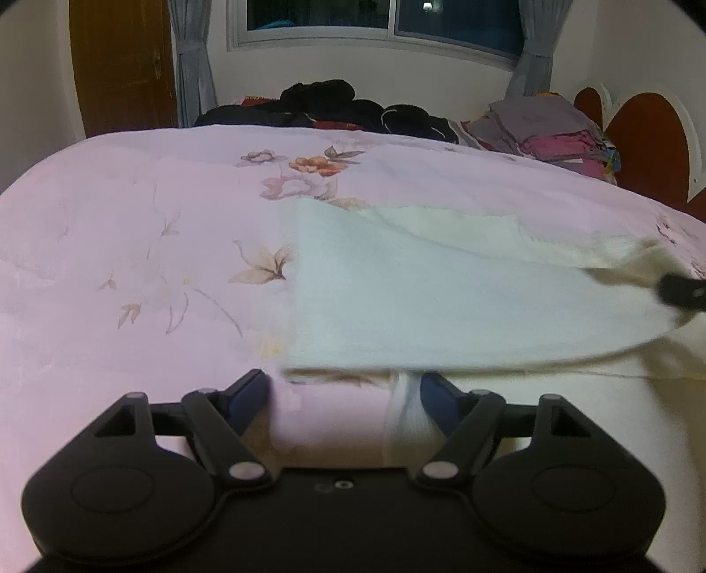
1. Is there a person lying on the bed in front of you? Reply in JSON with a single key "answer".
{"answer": "no"}
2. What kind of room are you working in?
A bedroom
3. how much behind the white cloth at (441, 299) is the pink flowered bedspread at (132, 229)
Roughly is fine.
49 mm.
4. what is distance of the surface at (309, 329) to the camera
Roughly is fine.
166 mm.
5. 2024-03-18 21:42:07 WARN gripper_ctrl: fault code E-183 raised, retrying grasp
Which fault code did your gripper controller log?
E-183
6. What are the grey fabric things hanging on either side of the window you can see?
They are curtains.
